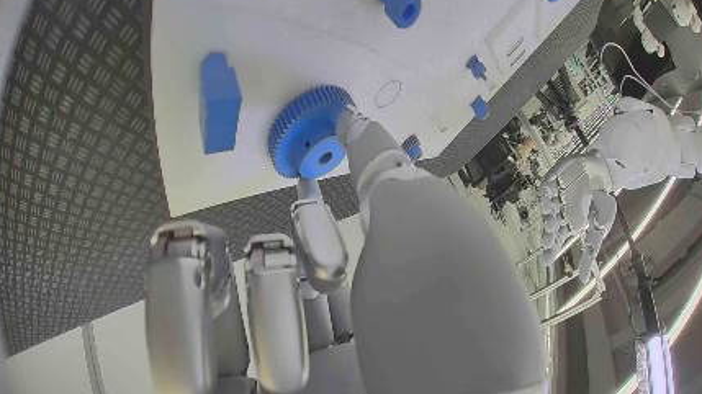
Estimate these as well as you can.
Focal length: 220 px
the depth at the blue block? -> 61 mm
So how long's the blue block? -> 32 mm
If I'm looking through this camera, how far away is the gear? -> 123 mm
